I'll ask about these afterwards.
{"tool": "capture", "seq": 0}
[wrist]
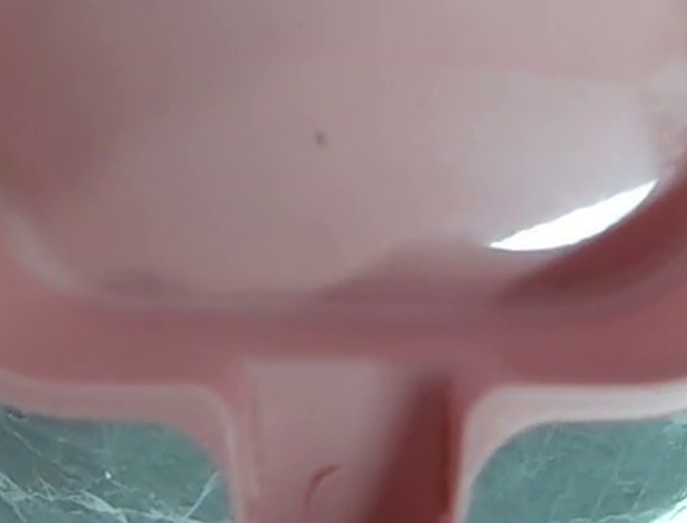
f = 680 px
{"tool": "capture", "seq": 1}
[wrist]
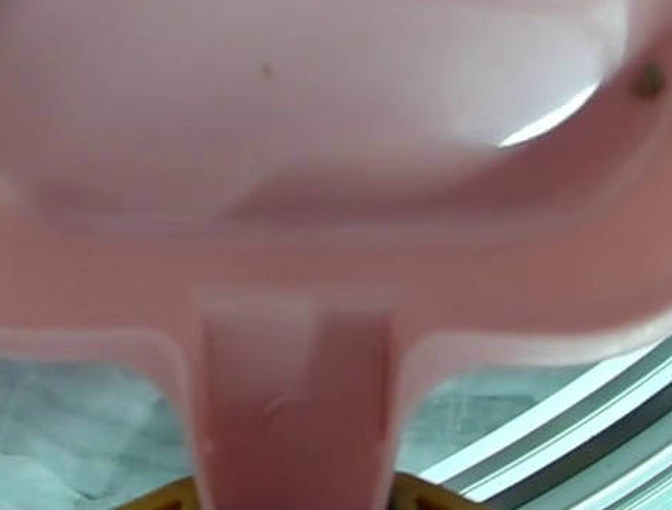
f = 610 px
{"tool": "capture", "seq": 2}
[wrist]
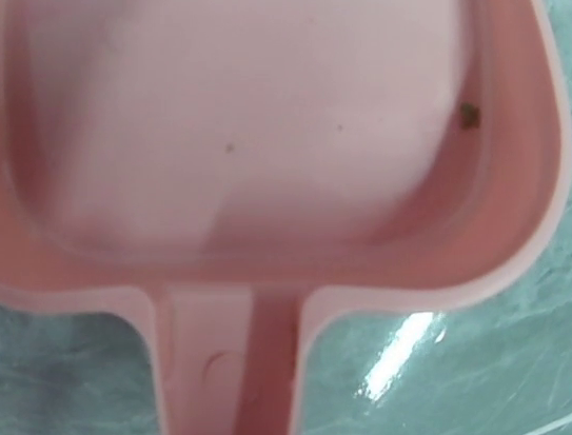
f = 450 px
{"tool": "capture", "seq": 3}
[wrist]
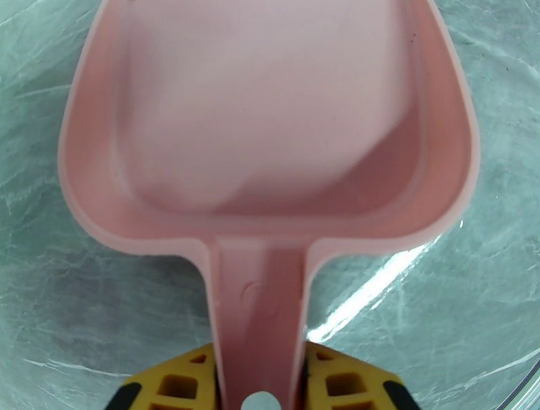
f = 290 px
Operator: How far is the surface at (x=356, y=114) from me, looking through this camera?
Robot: About 4.0 inches.
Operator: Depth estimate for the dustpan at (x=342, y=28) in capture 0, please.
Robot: About 3.6 inches.
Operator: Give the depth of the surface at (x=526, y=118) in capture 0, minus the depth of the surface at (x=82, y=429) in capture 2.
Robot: -1.5 inches.
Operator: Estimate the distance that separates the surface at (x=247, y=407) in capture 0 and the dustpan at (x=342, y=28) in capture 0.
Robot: About 2.1 inches.
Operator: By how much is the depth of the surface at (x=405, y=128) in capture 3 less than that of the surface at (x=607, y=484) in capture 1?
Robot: 1.8 inches.
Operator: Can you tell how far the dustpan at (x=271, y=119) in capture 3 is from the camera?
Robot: About 4.0 inches.
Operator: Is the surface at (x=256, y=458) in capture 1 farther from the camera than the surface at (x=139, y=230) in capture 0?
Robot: No.
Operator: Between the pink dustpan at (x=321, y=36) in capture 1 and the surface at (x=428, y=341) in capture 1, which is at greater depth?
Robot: The pink dustpan at (x=321, y=36) in capture 1.
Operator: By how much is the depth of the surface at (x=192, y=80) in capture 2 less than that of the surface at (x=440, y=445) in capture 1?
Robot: 1.1 inches.
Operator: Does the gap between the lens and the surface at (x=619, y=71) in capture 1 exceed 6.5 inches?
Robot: No.
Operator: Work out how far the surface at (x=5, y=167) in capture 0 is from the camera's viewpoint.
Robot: About 3.7 inches.
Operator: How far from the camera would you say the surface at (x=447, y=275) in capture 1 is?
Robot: About 3.1 inches.
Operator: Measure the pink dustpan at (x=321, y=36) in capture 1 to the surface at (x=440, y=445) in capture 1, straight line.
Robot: About 3.5 inches.
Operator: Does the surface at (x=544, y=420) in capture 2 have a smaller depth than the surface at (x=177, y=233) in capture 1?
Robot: No.
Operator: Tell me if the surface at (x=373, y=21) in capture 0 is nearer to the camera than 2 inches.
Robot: No.
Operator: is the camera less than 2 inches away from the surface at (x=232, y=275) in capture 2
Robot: No.
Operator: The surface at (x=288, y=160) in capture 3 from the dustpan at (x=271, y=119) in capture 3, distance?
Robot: About 0.6 inches.
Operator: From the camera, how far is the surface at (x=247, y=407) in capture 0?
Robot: About 2.6 inches.
